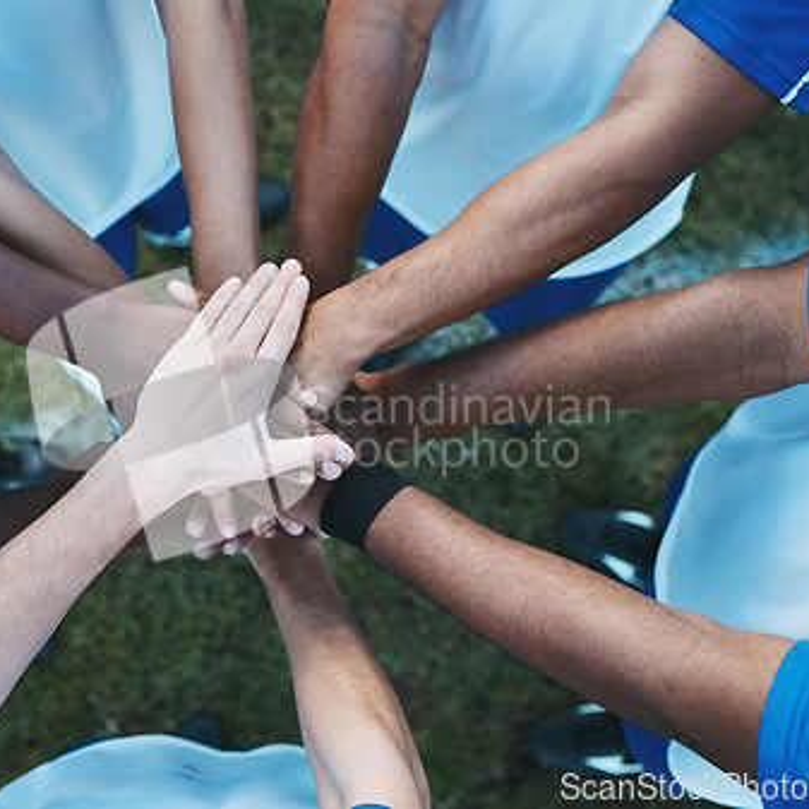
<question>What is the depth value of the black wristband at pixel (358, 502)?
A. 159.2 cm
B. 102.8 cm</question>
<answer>B</answer>
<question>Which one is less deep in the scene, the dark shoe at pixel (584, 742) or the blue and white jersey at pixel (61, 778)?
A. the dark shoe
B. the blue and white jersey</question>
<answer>B</answer>
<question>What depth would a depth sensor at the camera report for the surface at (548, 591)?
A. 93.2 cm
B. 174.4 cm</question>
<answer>A</answer>
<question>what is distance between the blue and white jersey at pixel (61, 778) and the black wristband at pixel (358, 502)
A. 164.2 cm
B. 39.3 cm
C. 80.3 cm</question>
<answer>B</answer>
